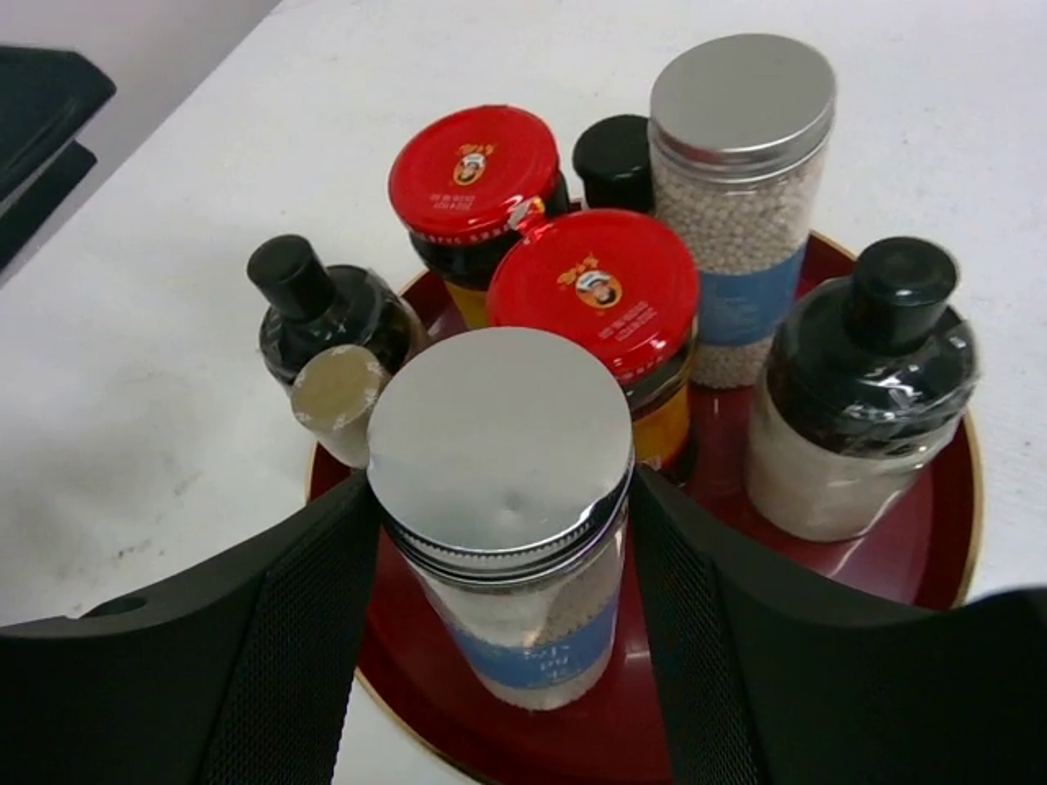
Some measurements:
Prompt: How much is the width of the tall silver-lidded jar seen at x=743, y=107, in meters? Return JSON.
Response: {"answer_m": 0.055}

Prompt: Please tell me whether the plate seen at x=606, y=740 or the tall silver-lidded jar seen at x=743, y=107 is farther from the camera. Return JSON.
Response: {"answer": "plate"}

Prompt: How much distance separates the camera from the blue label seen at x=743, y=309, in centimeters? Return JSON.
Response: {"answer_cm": 26.0}

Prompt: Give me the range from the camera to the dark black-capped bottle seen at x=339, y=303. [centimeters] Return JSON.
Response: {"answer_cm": 24.6}

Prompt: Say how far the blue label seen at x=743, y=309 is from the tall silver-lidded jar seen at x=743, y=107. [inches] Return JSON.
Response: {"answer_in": 3.3}

